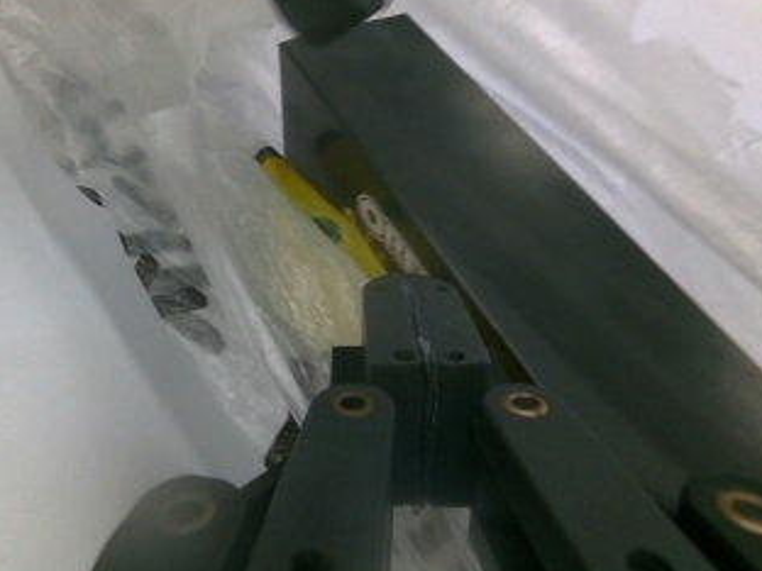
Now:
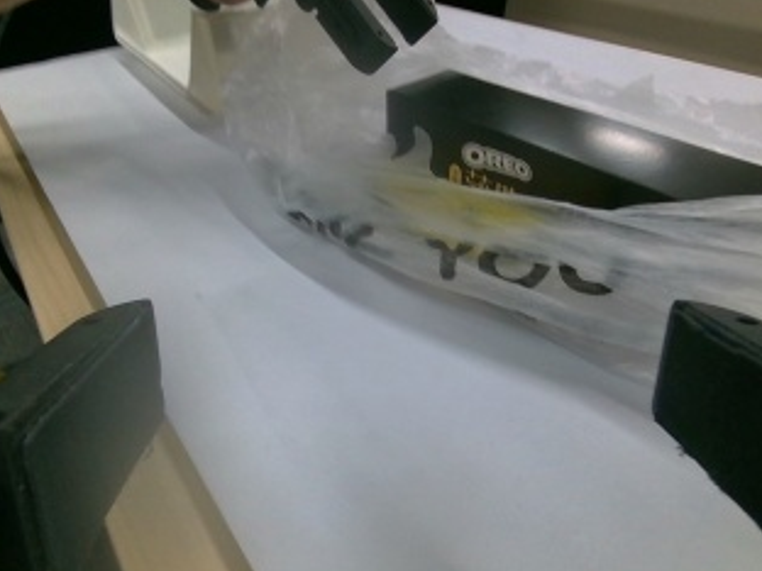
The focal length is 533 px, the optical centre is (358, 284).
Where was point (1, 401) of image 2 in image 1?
on the gripper
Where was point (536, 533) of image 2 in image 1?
out of view
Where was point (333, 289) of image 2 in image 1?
[114, 389]
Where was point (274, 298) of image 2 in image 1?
[21, 393]
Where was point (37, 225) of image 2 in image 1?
out of view
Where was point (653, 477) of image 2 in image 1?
out of view
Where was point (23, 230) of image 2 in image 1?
out of view
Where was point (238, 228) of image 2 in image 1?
[21, 227]
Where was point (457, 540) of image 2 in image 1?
out of view
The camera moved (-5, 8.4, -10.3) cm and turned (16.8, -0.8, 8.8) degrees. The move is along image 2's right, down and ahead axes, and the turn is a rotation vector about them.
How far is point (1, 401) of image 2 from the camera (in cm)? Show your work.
Match in image 1: it moves with the camera, so can't triangulate
Depth ≈ 6.2 cm
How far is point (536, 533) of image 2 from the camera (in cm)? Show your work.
Match in image 1: out of view, so can't triangulate
Depth ≈ 15.4 cm
